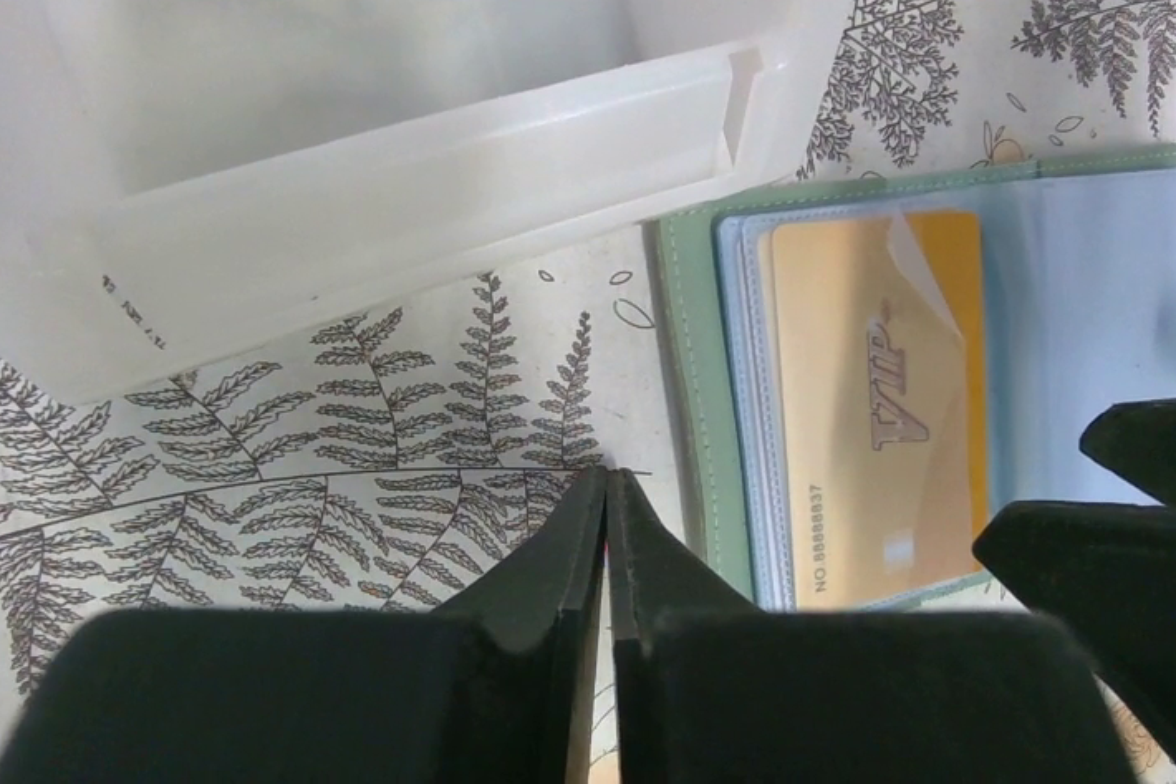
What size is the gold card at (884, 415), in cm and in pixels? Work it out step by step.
Actual size: about 8.5 cm
Opposite edges: (872, 220), (895, 594)
Size in pixels = sqrt((895 - 872)^2 + (594 - 220)^2) = 375 px
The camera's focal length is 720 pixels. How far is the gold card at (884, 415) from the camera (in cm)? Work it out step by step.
Distance from the camera = focal length * actual size / size in pixels = 720 * 8.5 / 375 = 16.3 cm
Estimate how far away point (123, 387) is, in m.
0.097
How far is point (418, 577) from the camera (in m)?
0.143
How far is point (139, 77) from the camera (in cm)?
12.0
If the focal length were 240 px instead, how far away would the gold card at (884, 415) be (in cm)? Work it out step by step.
Distance from the camera = focal length * actual size / size in pixels = 240 * 8.5 / 375 = 5.4 cm
